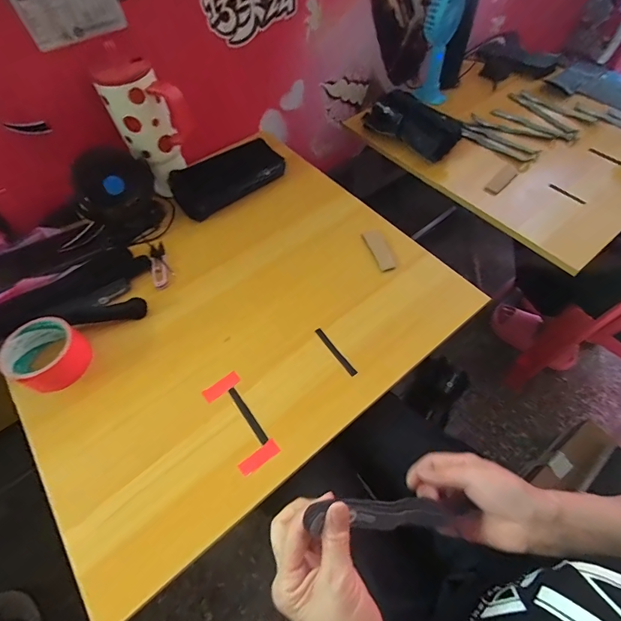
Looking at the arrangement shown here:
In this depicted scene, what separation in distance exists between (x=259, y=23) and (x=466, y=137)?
488 millimetres

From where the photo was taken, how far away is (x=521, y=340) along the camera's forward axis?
1.055m

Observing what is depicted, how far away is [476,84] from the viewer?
0.855 metres

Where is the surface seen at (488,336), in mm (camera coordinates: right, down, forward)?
(553, 79, 1104)

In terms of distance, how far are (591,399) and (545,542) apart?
35.86 inches

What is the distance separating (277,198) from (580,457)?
904 mm

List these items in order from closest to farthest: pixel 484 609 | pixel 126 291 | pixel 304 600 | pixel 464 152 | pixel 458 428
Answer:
pixel 304 600 → pixel 484 609 → pixel 126 291 → pixel 464 152 → pixel 458 428

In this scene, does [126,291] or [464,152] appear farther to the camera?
[464,152]

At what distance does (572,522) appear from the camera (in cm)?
33.0

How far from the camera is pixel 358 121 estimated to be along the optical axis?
2.642 ft

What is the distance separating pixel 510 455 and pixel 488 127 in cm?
83.0

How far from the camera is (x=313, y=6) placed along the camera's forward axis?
0.656m

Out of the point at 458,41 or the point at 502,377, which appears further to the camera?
the point at 502,377

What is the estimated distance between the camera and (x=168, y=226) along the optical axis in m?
0.644

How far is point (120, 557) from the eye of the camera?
1.334 ft

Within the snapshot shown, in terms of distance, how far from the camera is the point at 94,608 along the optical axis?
0.373m

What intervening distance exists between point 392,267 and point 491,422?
69.4 cm

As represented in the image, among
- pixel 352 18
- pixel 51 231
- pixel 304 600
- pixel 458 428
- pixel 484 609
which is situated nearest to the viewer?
pixel 304 600

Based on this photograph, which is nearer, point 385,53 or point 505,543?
point 505,543

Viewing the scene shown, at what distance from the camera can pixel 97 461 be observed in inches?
17.93

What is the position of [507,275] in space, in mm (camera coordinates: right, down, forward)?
(672, -121, 1208)

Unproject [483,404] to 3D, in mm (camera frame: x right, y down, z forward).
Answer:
(500, 269, 1035)

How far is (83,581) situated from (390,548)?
0.330 metres
